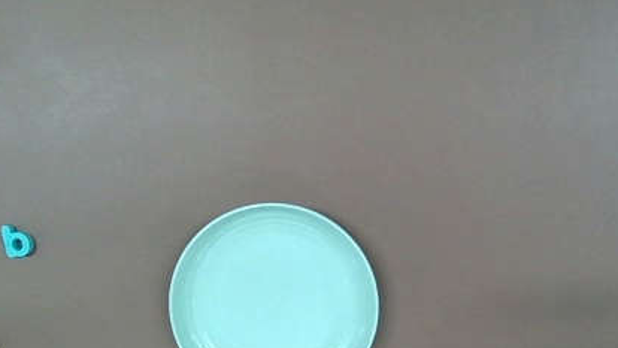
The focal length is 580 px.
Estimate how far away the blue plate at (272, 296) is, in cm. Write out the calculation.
Real size ≈ 19.9 cm
Edges: (169, 305), (378, 305)
Size in pixels = 378 - 169 = 209 px
Depth = focal length * real size / size in pixels = 580 * 19.9 / 209 = 55.2 cm
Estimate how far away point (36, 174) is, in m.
0.554
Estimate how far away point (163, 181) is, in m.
0.554
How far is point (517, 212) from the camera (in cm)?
55.5
